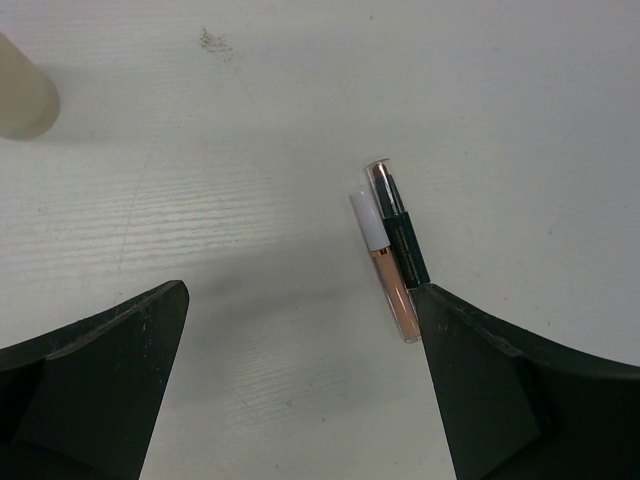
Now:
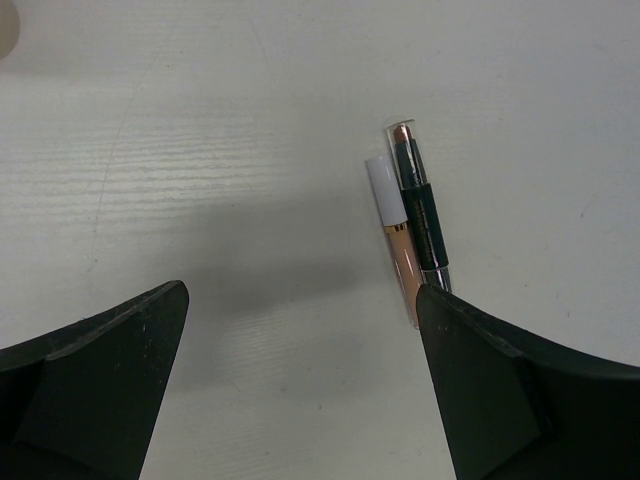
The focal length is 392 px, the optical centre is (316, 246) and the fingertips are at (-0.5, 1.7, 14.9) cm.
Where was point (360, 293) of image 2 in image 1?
[353, 313]
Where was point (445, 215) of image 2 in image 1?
[424, 239]
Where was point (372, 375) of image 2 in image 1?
[369, 388]
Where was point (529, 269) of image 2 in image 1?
[507, 283]
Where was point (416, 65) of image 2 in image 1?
[388, 112]
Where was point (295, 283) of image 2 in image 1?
[294, 306]
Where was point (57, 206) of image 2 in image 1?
[88, 248]
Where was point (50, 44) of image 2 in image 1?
[83, 117]
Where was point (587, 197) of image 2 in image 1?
[552, 216]
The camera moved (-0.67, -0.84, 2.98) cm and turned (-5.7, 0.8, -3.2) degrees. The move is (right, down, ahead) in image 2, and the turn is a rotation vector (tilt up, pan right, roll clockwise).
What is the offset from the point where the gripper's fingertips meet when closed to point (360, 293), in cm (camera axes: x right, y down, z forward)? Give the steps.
Match in image 1: (353, 313)
Lens distortion: small
With the camera's turn undone = (353, 313) rotated by (5.7, -0.8, 3.2) degrees = (344, 275)
Parallax in y = 275 - 293 = -18 px
Pixels from centre = 275 - 246 = 29 px
Depth = (focal length × move down - pixels from centre × move ahead) / parallax = (392 × (-0.84) - 29 × 2.98) / (-18) = (-329.28 - 86.42) / (-18) = -415.7 / (-18) = 23.1 cm
Right of the camera = (x - centre x) × depth / focal length = (360 - 316) × 23.1 / 392 = 2.6 cm
Down from the camera = (y - centre y) × depth / focal length = (293 - 246) × 23.1 / 392 = 2.8 cm
Offset = (right, down, depth) - fingertips = (2.6, 2.8, 23.1) - (-0.5, 1.7, 14.9) = (3.1, 1.1, 8.2) cm
Between the fingers? no
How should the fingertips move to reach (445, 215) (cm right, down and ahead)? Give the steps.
Match in image 1: (424, 239)
Lens distortion: small
With the camera's turn undone = (424, 239) rotated by (5.7, -0.8, 3.2) degrees = (420, 206)
Parallax in x = 420 - 445 = -25 px
Pixels from centre = 420 - 316 = 104 px
Depth = (focal length × move right - pixels from centre × move ahead) / parallax = (392 × (-0.67) - 104 × 2.98) / (-25) = (-262.64 - 309.92) / (-25) = -572.56 / (-25) = 22.9 cm
Right of the camera = (x - centre x) × depth / focal length = (445 - 316) × 22.9 / 392 = 7.5 cm
Down from the camera = (y - centre y) × depth / focal length = (215 - 246) × 22.9 / 392 = -1.8 cm
Offset = (right, down, depth) - fingertips = (7.5, -1.8, 22.9) - (-0.5, 1.7, 14.9) = (8.0, -3.5, 8.0) cm
Between the fingers? no
